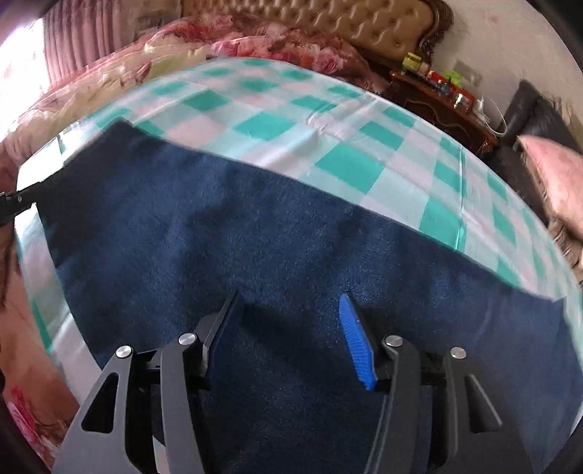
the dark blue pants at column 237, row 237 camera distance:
14.5 cm
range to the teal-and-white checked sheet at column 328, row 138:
23.7 cm
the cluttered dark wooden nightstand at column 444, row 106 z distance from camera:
65.9 cm
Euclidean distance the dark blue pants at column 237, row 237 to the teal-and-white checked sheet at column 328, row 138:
16.6 cm
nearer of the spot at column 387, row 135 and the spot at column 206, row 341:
the spot at column 206, row 341
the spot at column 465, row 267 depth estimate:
15.4 cm
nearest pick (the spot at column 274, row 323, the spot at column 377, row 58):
the spot at column 274, row 323
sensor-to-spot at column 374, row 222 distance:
16.1 cm
